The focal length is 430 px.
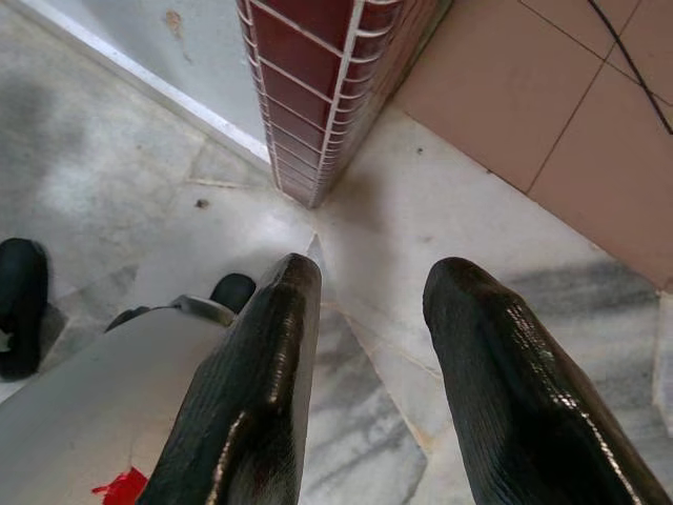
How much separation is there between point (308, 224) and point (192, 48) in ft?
1.072

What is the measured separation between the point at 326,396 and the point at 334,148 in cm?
45.0

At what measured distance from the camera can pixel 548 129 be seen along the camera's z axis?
69.9 centimetres

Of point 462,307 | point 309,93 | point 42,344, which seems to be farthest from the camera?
point 42,344

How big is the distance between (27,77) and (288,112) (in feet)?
1.869

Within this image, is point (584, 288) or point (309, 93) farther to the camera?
point (584, 288)

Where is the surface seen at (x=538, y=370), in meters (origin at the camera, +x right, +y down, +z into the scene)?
(0.030, 0.018, 0.061)

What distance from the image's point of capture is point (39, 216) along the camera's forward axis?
24.50 inches

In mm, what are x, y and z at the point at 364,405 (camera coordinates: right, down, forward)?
(51, 240, 650)

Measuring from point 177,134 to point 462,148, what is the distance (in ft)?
1.456

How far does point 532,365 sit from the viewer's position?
61mm

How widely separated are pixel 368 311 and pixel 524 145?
0.373m

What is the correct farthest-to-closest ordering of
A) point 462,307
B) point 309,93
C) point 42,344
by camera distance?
point 42,344
point 309,93
point 462,307

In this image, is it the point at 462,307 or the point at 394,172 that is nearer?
the point at 462,307

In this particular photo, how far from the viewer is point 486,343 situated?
69mm

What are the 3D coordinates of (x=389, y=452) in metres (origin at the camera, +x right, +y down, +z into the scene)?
(0.090, 0.314, 0.651)

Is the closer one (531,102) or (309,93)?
(309,93)

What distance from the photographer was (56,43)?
634 millimetres

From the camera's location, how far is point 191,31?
335 millimetres

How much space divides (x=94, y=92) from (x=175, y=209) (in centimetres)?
21.3

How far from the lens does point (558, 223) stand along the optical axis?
694 millimetres

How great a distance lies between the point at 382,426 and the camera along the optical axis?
652 mm

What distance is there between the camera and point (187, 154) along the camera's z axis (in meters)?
0.643
